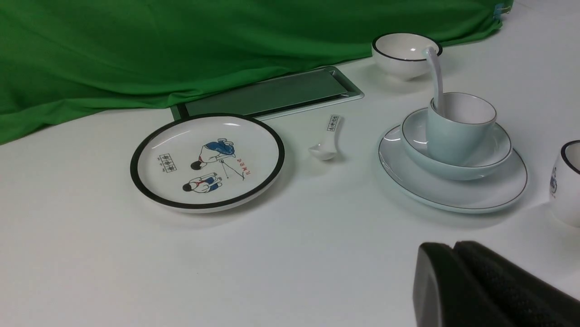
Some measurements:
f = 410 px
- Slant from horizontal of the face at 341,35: 88 degrees
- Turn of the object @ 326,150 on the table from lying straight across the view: 77 degrees
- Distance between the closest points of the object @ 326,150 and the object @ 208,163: 1.3 inches
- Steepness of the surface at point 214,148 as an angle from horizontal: 1 degree
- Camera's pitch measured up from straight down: 50 degrees
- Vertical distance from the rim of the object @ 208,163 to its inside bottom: 0.7 inches
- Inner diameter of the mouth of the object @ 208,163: 6.9 inches
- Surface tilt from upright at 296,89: 89 degrees
